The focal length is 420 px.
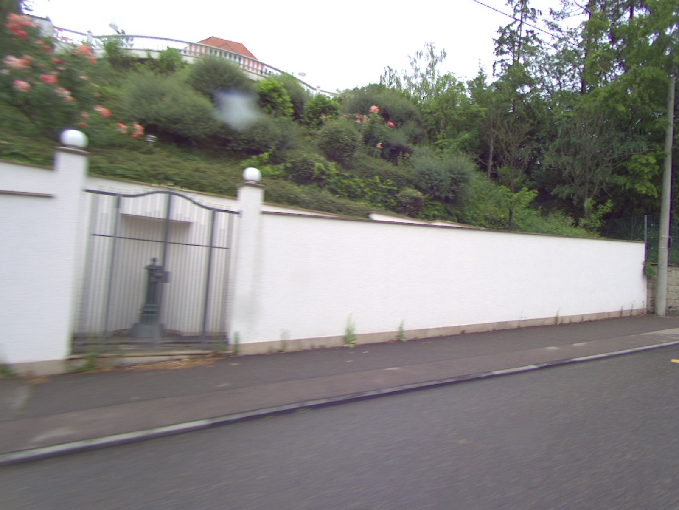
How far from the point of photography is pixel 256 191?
7126mm

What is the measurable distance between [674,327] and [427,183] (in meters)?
7.61

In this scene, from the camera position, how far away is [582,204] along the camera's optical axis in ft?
44.8

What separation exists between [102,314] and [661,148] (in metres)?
16.4

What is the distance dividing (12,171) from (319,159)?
6.46 metres

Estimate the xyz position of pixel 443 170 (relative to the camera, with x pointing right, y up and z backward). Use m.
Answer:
(3.29, 2.58, -13.05)

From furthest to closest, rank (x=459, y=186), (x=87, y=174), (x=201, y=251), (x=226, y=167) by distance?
1. (x=459, y=186)
2. (x=226, y=167)
3. (x=201, y=251)
4. (x=87, y=174)

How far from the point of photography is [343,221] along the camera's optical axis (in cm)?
791

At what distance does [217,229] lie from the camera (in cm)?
845

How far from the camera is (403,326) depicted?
8.52 m

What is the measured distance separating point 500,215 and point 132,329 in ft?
40.9

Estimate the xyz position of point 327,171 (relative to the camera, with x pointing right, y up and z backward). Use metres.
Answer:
(-0.32, 2.16, -11.41)

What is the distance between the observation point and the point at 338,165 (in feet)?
41.2

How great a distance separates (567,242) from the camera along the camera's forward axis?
11.3 meters

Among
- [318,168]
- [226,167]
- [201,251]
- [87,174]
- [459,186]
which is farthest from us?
[459,186]

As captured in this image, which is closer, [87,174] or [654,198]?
[87,174]

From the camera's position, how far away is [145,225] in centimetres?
842

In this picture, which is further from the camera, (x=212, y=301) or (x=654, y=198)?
(x=654, y=198)

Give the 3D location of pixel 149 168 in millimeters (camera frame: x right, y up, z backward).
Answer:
(-3563, 1552, -8116)

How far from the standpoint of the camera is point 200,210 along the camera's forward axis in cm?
832

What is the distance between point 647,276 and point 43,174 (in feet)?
53.7

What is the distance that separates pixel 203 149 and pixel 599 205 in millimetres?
12366

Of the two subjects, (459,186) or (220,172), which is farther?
(459,186)
